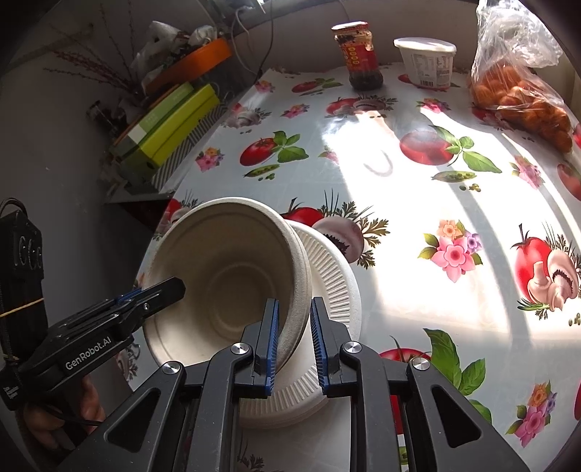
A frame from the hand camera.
point-to-point distance the surface at (170, 302)–the worktop at (419, 203) (inches)	9
depth at the worktop at (419, 203) (inches)	7
estimated depth of the surface at (380, 223) (inches)	8
the surface at (224, 343) depth from viewpoint (inches)	6
spatial distance the surface at (201, 173) to the surface at (187, 287) (inches)	10
est. distance the surface at (380, 223) to the surface at (228, 282) (inches)	6
the surface at (357, 120)–the surface at (224, 343) distance (inches)	13
the surface at (228, 282) depth value (inches)	7
